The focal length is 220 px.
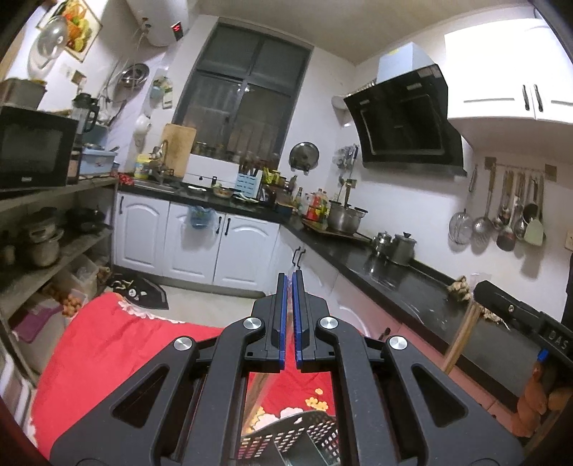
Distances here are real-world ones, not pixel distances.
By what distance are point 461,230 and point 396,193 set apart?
0.584 metres

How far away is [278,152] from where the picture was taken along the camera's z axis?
2.105m

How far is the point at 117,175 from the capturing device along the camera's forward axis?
119.6 cm

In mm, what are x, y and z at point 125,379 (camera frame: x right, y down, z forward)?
(-292, 273, 246)

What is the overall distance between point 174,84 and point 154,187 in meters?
1.100

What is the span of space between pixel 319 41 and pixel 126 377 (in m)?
2.888

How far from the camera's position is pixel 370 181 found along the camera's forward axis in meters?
1.622

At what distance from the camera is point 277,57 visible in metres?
1.918

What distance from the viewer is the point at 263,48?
1.845 metres

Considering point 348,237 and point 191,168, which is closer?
point 348,237

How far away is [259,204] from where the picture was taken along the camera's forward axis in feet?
6.404

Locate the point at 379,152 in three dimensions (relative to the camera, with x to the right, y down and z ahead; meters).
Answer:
(0.661, -0.534, 1.403)

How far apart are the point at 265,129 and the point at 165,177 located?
108.6 cm

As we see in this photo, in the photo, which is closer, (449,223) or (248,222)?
(449,223)

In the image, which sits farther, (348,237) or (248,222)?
(248,222)

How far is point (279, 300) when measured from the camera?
0.094 meters

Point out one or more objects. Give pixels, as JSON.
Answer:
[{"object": "black perforated basket", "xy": [286, 435]}, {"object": "red flowered cloth", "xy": [107, 344]}, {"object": "wooden chopstick", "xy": [255, 401]}]

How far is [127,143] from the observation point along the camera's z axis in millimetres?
1362
